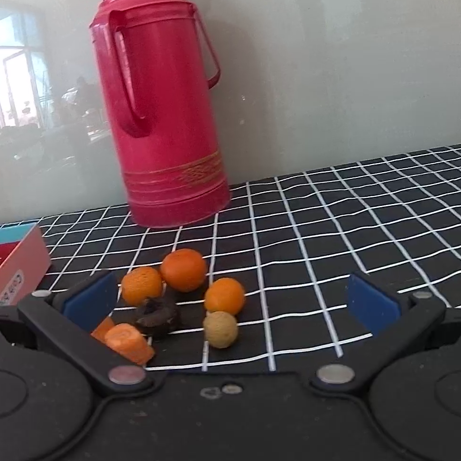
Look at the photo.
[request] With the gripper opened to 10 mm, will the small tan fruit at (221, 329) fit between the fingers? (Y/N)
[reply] N.
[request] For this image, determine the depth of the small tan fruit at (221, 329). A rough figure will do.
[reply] 231 mm.
